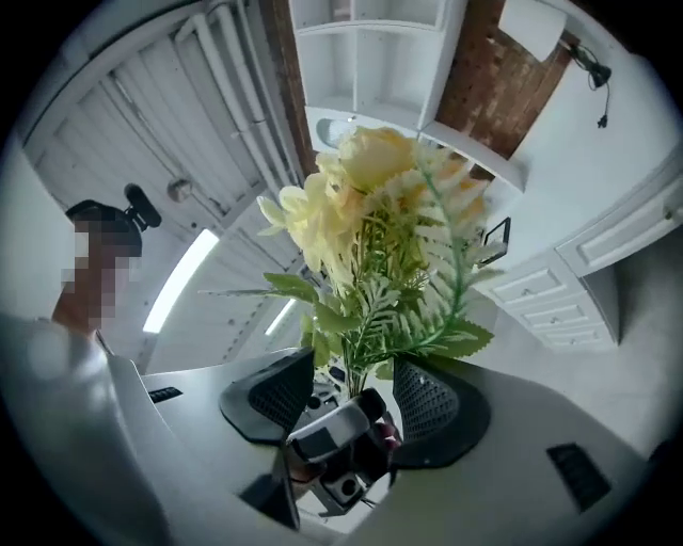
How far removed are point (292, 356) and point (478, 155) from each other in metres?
0.86

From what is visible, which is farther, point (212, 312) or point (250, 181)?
point (212, 312)

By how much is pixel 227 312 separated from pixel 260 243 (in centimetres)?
135.3

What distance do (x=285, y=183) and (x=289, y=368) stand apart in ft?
6.44

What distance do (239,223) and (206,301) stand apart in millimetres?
1293

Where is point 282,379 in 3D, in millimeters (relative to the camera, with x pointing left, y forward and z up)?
(31, 64, -50)

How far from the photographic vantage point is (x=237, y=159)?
128.2cm

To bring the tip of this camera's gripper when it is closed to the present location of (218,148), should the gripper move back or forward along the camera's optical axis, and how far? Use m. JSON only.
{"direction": "forward", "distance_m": 0.941}

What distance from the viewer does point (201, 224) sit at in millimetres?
1328

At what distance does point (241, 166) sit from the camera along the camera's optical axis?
1.38 metres

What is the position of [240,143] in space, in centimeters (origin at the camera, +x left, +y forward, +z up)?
(110.0, 119.1, 131.1)

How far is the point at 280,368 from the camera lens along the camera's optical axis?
0.212 ft

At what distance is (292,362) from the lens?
2.85 inches

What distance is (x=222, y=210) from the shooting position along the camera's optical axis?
1484mm

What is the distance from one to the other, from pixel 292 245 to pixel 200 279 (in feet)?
5.65

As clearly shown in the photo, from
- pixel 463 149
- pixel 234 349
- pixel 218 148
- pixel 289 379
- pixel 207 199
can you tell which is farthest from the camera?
pixel 234 349

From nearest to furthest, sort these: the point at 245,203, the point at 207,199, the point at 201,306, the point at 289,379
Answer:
the point at 289,379 < the point at 207,199 < the point at 245,203 < the point at 201,306

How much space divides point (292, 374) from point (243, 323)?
11.972ft

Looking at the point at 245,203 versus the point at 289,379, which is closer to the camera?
the point at 289,379

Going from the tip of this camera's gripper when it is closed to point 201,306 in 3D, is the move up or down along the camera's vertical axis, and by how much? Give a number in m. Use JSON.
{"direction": "down", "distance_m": 0.438}

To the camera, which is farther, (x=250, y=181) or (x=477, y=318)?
(x=250, y=181)

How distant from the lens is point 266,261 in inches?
102.81

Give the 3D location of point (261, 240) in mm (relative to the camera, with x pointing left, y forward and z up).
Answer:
(1331, 2269, 487)

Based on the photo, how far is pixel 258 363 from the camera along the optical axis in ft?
0.22

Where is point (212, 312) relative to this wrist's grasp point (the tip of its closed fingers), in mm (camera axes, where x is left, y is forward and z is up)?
(2123, 1938, -587)

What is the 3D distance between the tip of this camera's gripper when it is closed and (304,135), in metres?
1.78

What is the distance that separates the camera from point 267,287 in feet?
9.86
